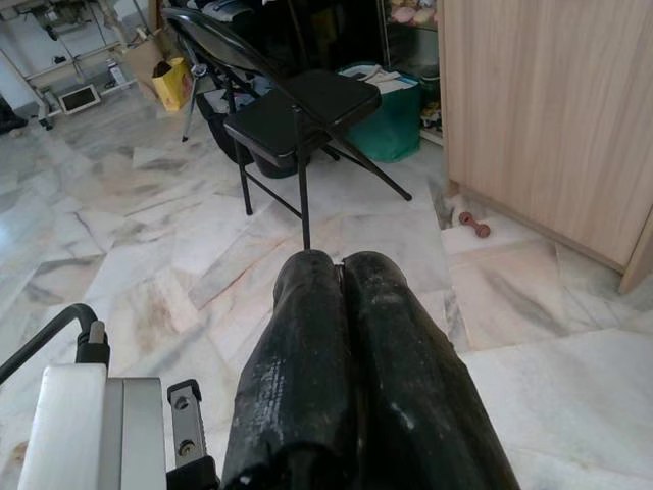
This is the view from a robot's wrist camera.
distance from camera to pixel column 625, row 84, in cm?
74.2 centimeters

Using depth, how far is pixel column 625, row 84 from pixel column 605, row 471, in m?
0.709 meters

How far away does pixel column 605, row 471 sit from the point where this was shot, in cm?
76.2 centimeters

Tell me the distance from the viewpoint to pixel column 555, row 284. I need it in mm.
1056 millimeters

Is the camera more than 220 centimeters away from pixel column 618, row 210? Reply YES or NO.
NO

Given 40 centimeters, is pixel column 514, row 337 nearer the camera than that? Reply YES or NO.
NO

